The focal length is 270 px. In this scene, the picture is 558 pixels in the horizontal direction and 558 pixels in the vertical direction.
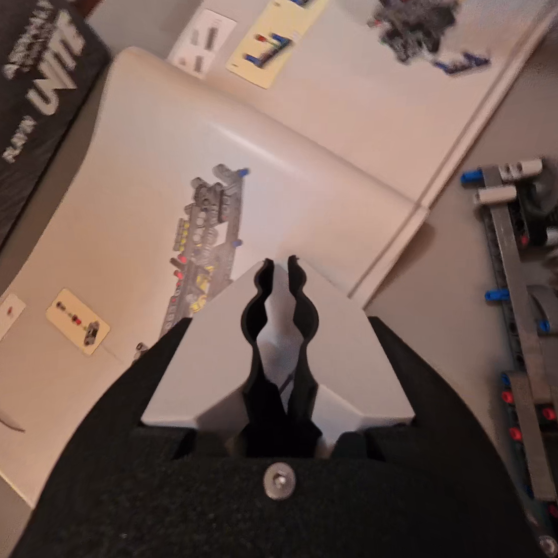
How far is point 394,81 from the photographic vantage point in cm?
16.3

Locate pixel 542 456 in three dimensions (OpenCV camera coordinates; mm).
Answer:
(116, 78, 112)

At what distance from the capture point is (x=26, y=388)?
170 millimetres

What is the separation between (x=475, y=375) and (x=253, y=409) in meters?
0.128

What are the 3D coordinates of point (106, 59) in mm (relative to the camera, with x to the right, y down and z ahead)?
(-119, -151, 199)

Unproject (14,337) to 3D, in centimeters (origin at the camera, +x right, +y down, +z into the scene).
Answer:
(-17.2, 3.9, 17.8)

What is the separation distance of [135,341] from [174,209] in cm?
8.4

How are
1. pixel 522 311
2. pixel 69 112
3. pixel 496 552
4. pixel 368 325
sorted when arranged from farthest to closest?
pixel 69 112, pixel 522 311, pixel 368 325, pixel 496 552

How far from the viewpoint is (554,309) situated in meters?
0.117

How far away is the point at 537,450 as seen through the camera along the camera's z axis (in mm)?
112

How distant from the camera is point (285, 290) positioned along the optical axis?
0.500 ft

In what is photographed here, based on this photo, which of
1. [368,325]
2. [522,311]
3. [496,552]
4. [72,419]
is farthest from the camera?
[72,419]

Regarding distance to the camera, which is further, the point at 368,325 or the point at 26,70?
the point at 26,70

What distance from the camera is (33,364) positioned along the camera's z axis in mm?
172

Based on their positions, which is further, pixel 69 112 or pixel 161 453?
pixel 69 112

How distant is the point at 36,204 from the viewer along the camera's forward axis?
193mm

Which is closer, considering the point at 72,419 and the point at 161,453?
the point at 161,453

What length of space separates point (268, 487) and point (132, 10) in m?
0.296

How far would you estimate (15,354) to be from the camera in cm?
17.6

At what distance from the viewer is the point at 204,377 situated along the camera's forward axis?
73 millimetres

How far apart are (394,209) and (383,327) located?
0.079 metres

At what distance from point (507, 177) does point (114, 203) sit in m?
0.225

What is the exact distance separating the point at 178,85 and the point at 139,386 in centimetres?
17.3
